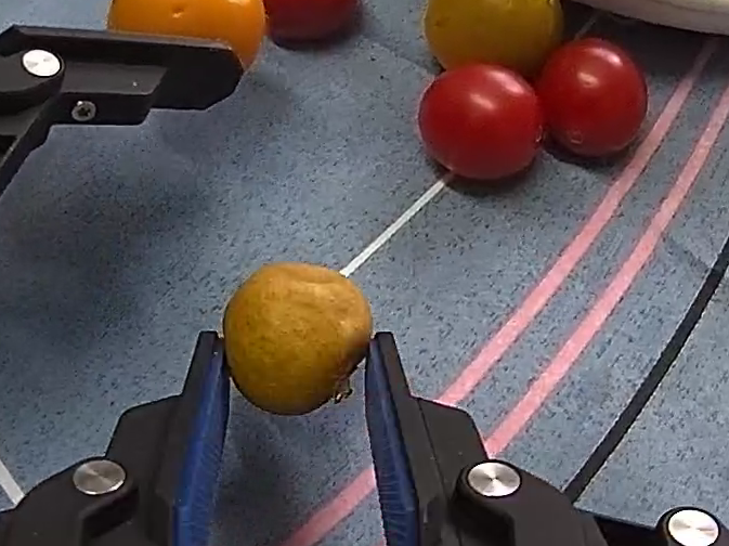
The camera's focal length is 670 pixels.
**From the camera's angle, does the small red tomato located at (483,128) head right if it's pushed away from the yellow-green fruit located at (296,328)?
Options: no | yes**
yes

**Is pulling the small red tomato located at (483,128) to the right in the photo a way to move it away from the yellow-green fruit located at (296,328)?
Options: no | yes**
yes

